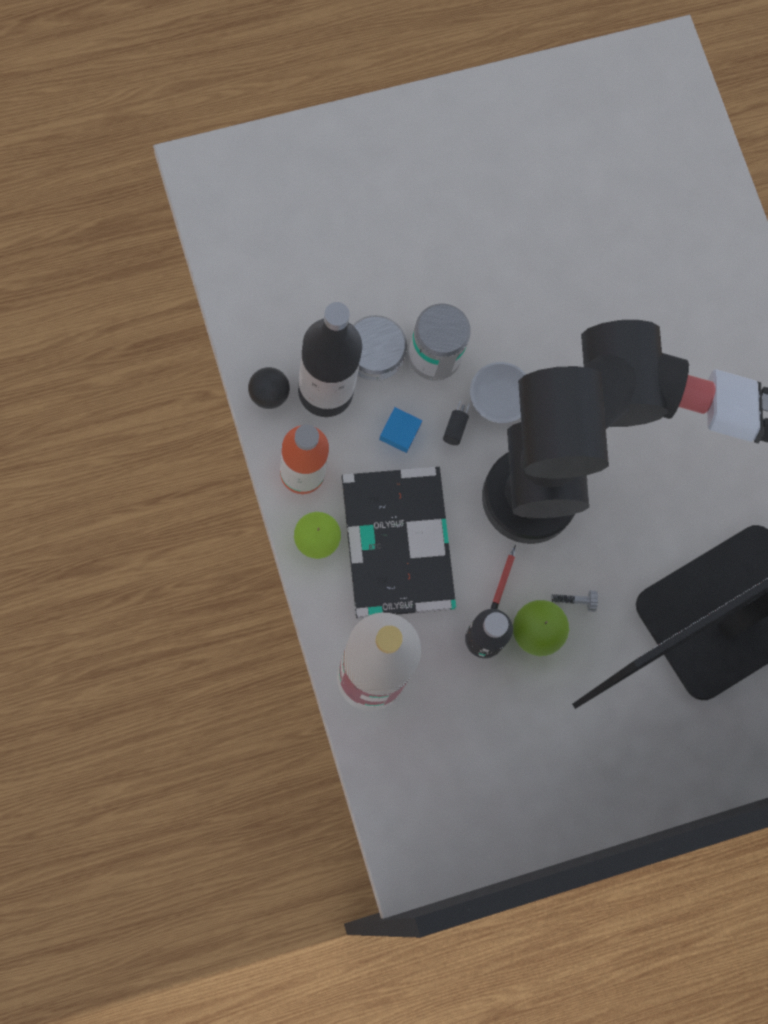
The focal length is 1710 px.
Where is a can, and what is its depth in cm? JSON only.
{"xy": [380, 347], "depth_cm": 232.3}
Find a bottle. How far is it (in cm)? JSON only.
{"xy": [488, 633], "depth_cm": 216.6}
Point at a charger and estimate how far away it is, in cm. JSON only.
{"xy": [456, 426], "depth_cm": 230.7}
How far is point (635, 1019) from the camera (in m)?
2.898
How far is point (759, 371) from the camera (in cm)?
239.5
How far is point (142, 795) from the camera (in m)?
2.923
